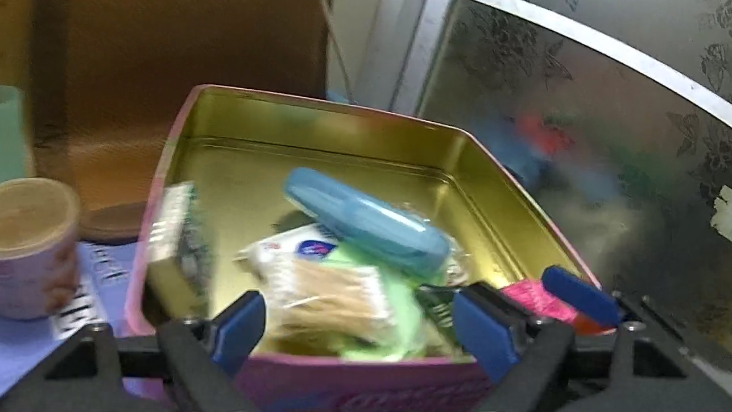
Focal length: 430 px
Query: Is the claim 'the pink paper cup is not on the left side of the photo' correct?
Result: No
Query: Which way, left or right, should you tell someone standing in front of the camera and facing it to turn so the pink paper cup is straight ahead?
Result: Right
